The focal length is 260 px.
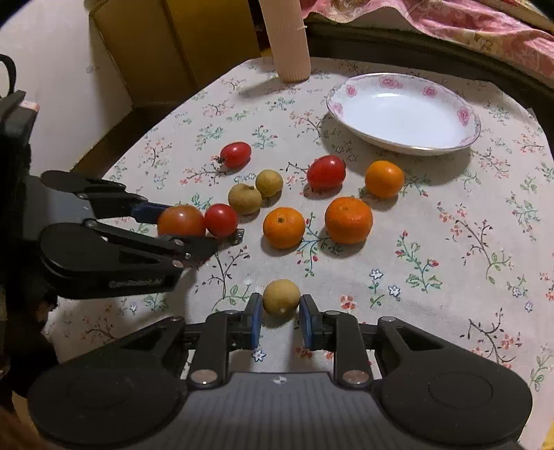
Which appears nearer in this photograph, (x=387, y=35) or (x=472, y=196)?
(x=472, y=196)

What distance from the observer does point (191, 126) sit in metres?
0.35

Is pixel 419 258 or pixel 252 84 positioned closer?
pixel 419 258

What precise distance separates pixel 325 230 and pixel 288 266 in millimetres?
44

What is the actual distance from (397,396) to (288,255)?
0.16 metres

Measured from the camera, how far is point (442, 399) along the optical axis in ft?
0.14

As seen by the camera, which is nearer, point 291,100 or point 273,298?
point 273,298

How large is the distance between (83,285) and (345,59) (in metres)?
0.50

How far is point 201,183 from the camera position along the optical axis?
0.27m

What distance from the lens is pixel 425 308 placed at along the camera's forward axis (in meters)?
0.16

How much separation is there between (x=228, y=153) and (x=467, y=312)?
0.868 ft

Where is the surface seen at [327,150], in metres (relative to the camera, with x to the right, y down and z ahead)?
(0.053, -0.098, 0.264)

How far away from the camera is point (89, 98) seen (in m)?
0.70

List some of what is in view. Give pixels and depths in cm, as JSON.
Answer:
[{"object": "longan", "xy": [280, 296], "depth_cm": 14.7}]

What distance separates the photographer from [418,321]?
6.02 inches

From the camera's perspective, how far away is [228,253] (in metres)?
0.21

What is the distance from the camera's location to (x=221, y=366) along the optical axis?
0.203 ft

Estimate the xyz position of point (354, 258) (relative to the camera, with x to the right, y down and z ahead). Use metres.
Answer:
(0.057, 0.013, 0.191)
